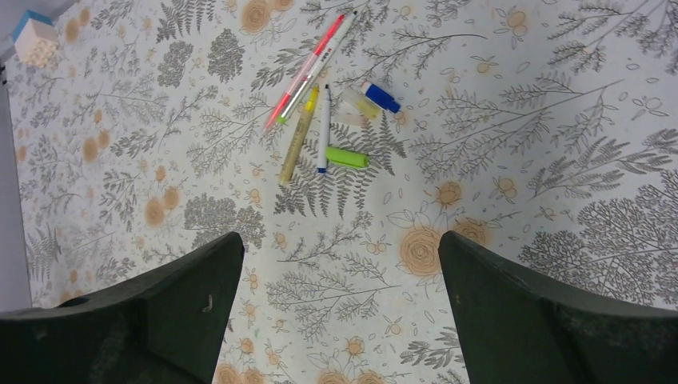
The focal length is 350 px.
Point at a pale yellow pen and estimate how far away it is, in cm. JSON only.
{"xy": [307, 115], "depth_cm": 34.9}
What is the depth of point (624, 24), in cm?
24.0
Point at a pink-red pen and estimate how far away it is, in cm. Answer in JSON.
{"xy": [312, 59], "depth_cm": 34.6}
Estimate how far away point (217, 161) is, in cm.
41.4
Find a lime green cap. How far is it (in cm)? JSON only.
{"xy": [349, 159], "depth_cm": 32.7}
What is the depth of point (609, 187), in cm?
24.5
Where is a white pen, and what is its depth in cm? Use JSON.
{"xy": [323, 142], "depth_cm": 34.0}
